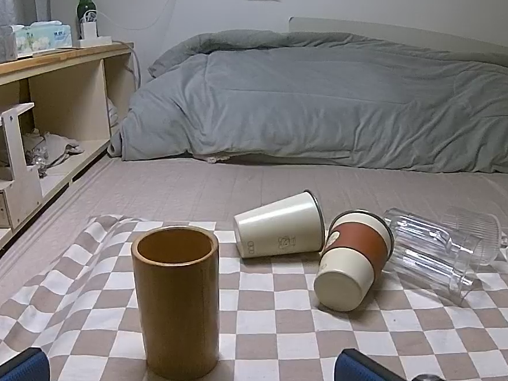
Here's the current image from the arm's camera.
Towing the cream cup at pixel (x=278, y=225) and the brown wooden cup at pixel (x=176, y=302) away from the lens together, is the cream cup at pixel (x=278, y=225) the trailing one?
No
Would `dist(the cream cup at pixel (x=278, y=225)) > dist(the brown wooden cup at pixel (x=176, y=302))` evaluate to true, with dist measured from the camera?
Yes
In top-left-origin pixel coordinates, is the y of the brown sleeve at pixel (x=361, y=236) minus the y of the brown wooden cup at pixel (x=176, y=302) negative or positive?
Negative
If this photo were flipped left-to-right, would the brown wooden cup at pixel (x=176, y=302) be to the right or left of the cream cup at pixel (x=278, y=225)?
Right
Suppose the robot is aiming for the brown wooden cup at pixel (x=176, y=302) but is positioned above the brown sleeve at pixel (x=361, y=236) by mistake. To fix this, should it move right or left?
Left
